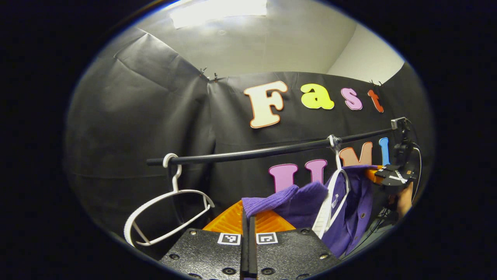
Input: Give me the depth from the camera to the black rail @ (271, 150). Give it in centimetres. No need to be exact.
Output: 23 cm
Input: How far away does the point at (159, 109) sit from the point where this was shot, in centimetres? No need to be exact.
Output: 37 cm
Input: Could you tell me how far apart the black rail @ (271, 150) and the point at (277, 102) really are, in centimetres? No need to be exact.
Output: 58 cm
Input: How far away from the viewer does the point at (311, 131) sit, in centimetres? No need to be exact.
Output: 64 cm
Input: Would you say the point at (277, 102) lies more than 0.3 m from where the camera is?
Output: yep
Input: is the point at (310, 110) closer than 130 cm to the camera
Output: yep
